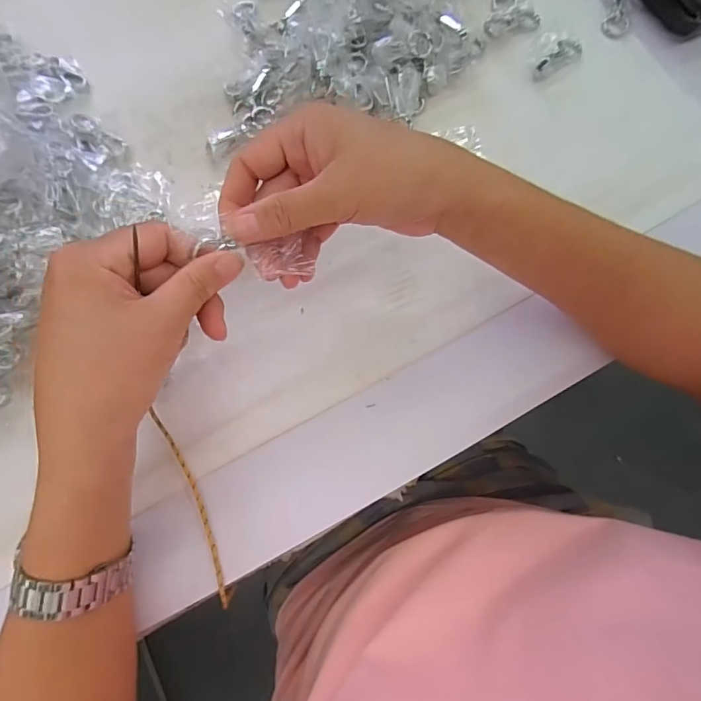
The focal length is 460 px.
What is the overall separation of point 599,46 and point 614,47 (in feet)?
0.05

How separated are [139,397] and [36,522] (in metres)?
0.08

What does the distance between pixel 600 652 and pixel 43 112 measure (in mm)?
548

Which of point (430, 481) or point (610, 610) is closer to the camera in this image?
point (610, 610)

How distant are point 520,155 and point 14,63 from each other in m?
0.46

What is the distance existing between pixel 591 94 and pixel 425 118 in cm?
15.5

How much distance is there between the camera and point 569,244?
275mm

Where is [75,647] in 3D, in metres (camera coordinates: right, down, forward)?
(-0.158, 0.171, 0.263)

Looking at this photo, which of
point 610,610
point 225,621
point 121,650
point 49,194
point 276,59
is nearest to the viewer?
point 610,610

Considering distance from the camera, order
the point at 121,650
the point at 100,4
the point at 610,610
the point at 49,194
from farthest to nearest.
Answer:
the point at 100,4 → the point at 49,194 → the point at 121,650 → the point at 610,610

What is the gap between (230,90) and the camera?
1.318 ft

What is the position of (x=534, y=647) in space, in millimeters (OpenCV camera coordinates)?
(96, 155, 238)

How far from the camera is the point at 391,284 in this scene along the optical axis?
0.36m

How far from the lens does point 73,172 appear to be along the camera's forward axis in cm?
37.1

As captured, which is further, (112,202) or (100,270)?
(112,202)

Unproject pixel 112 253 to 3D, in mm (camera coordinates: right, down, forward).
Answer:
(-125, -51, 240)

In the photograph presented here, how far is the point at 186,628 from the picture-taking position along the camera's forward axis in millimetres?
953

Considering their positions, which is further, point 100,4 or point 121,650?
point 100,4

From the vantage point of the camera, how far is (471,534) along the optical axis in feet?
1.10

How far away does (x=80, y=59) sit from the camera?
0.43m

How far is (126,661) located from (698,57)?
66.5 centimetres

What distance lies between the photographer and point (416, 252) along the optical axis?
0.37 meters

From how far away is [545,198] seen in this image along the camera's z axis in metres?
0.26
